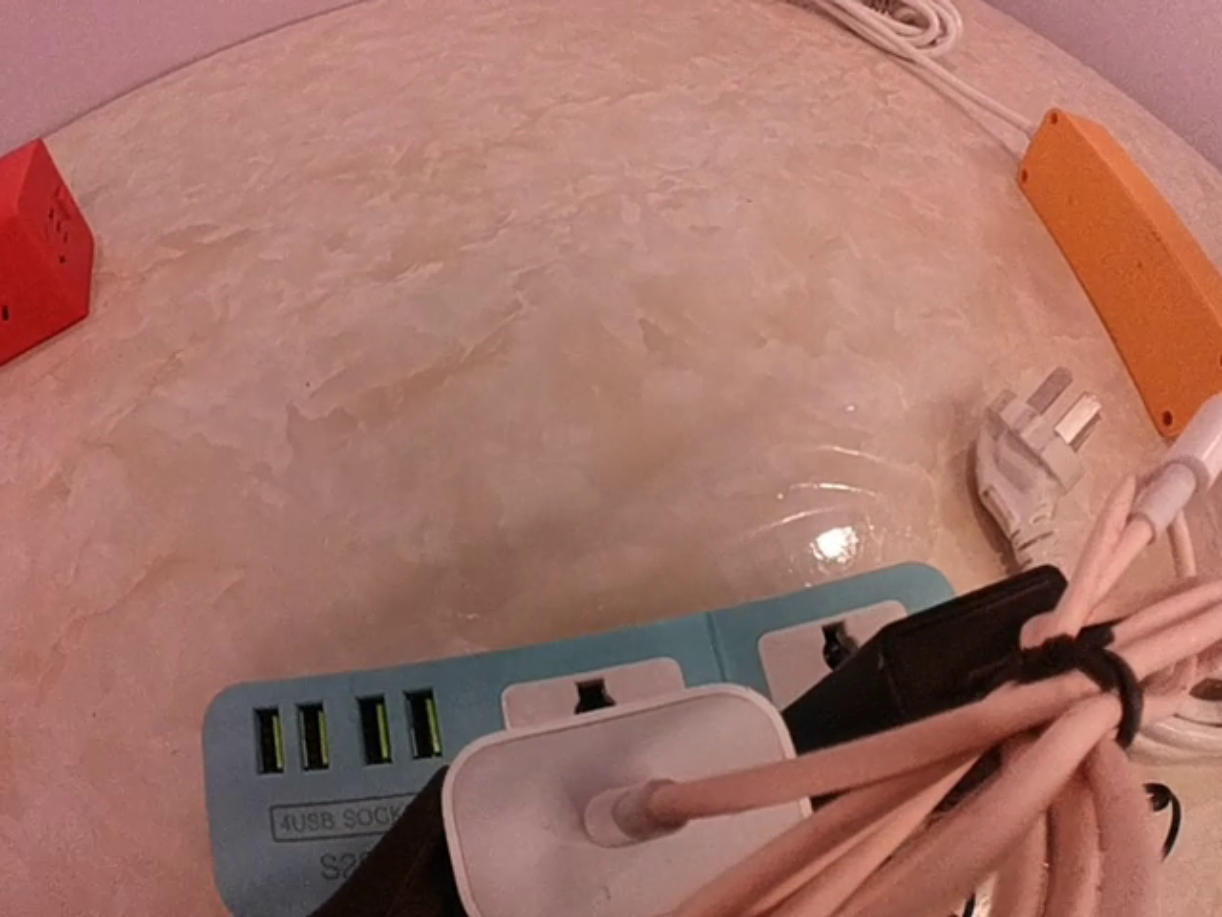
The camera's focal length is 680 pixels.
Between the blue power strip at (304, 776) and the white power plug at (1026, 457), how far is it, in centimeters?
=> Estimated: 19.8 cm.
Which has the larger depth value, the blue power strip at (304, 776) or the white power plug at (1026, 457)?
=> The white power plug is farther.
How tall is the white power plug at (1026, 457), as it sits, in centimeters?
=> It's 2.0 cm tall.
